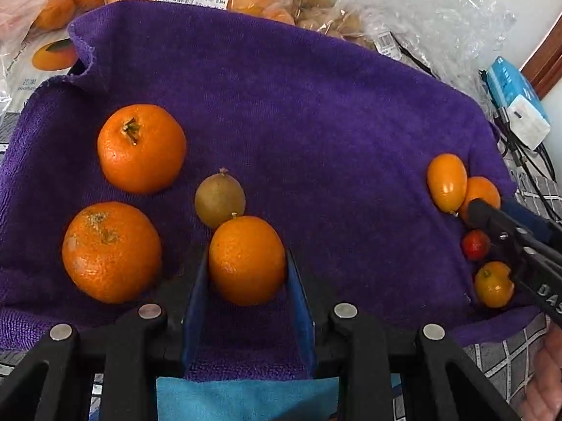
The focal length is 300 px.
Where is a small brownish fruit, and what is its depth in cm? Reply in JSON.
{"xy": [220, 200], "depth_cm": 12.7}
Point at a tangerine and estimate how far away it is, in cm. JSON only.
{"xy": [246, 279], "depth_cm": 10.3}
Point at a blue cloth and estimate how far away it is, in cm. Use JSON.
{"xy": [241, 400], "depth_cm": 10.7}
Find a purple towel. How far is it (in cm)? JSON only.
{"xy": [300, 114], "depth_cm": 19.2}
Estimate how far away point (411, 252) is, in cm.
15.8
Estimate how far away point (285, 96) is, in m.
0.20
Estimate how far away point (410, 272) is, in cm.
15.1
